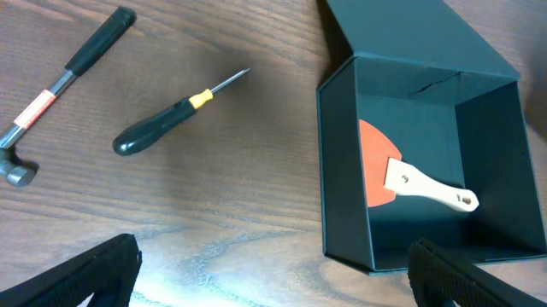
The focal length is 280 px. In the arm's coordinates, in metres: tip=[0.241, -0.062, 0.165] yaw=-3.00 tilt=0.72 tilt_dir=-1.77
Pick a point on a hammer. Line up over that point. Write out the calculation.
Hammer: pixel (18, 173)
Where the gripper would land: (220, 228)
Error right in the picture ≈ -0.162 m
Error up in the picture ≈ 0.043 m
Picture right, in the arm's axes = (cos(yaw), sin(yaw)) = (cos(-3.00), sin(-3.00)) = (-0.990, -0.141)
Picture up, in the arm's axes = (-sin(yaw), cos(yaw)) = (0.141, -0.990)
Move = error right × picture right + error up × picture up = -0.162 × (-0.990, -0.141) + 0.043 × (0.141, -0.990) = (0.166, -0.020) m
New position = tip + move = (0.241, -0.062) + (0.166, -0.020) = (0.407, -0.082) m
Length of the move = √(0.166² + (-0.020)²) = 0.167 m
Lined up to begin with (within 0.02 m)? 0.167 ≥ 0.02, so no
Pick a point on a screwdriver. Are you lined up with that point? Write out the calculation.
Screwdriver: pixel (138, 137)
Where the gripper would land: (220, 228)
Error right in the picture ≈ -0.078 m
Error up in the picture ≈ 0.078 m
Picture right, in the arm's axes = (cos(yaw), sin(yaw)) = (cos(-3.00), sin(-3.00)) = (-0.990, -0.141)
Picture up, in the arm's axes = (-sin(yaw), cos(yaw)) = (0.141, -0.990)
Move = error right × picture right + error up × picture up = -0.078 × (-0.990, -0.141) + 0.078 × (0.141, -0.990) = (0.088, -0.066) m
New position = tip + move = (0.241, -0.062) + (0.088, -0.066) = (0.329, -0.128) m
Length of the move = √(0.088² + (-0.066)²) = 0.110 m
Lined up (within 0.02 m)? 0.110 ≥ 0.02, so no
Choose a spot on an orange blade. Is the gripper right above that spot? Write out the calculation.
Orange blade: pixel (379, 149)
Where the gripper would land: (220, 228)
Error right in the picture ≈ 0.167 m
Error up in the picture ≈ 0.085 m
Picture right, in the arm's axes = (cos(yaw), sin(yaw)) = (cos(-3.00), sin(-3.00)) = (-0.990, -0.141)
Picture up, in the arm's axes = (-sin(yaw), cos(yaw)) = (0.141, -0.990)
Move = error right × picture right + error up × picture up = 0.167 × (-0.990, -0.141) + 0.085 × (0.141, -0.990) = (-0.153, -0.108) m
New position = tip + move = (0.241, -0.062) + (-0.153, -0.108) = (0.088, -0.170) m
Length of the move = √((-0.153)² + (-0.108)²) = 0.187 m
Lined up (within 0.02 m)? 0.187 ≥ 0.02, so no
